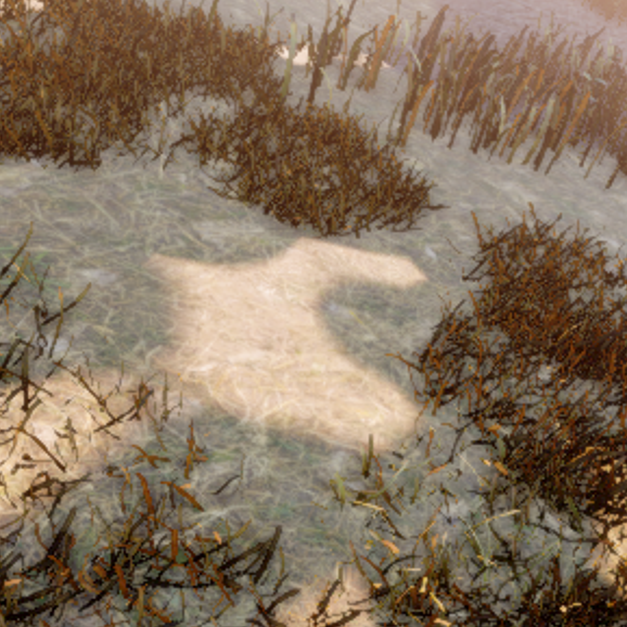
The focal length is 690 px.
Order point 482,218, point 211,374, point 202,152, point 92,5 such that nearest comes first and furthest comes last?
point 211,374 → point 202,152 → point 482,218 → point 92,5

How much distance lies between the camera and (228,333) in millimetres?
5602

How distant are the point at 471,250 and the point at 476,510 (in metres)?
3.59

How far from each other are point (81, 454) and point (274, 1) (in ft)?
38.3

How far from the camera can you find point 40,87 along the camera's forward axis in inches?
301

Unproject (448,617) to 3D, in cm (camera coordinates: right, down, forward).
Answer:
(77, 174, 369)

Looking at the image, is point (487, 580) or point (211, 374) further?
point (211, 374)

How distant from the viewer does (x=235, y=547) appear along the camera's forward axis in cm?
398

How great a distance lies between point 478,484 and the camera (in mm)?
4800

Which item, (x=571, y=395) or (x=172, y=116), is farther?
(x=172, y=116)

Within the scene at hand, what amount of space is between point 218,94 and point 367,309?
412cm

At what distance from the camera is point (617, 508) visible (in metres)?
4.60

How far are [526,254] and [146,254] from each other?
4.18 m

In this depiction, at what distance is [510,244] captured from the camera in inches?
313

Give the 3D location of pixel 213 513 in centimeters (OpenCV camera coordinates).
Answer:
(-59, 122, 416)

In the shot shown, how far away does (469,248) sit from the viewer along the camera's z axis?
7822 millimetres

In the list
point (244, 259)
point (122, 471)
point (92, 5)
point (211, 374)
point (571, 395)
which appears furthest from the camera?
point (92, 5)

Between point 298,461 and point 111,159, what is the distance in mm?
4055

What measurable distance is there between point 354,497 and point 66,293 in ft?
8.79

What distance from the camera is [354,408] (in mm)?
5192

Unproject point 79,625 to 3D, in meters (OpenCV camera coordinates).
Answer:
(-1.16, 1.58, 3.45)

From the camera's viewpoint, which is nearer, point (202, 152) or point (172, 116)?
point (202, 152)

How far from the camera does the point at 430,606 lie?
371 cm
